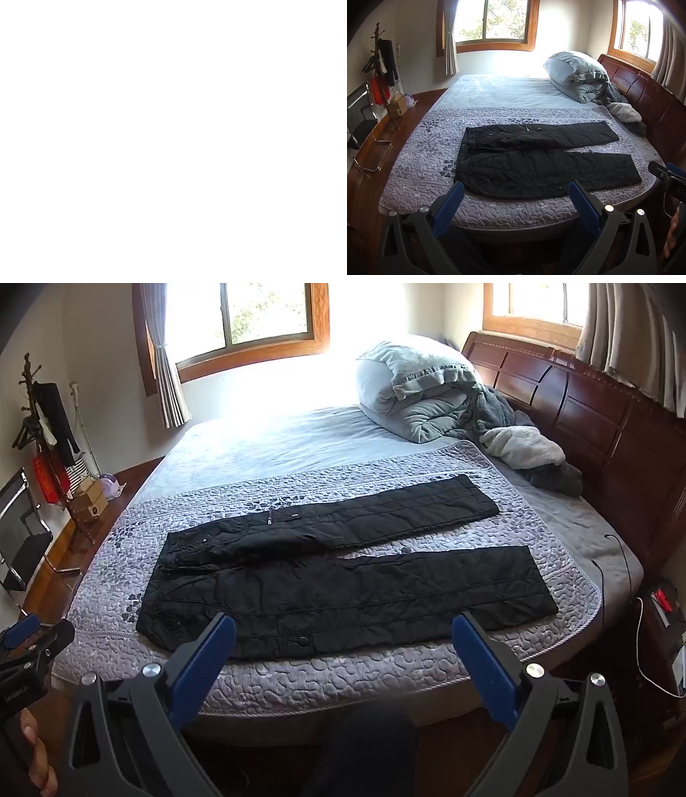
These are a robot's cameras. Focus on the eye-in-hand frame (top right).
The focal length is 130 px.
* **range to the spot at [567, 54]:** 1.104 m.
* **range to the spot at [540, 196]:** 0.432 m.
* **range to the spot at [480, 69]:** 1.905 m.
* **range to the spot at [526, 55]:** 1.842 m.
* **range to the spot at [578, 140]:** 0.662 m.
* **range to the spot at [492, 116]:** 0.825 m.
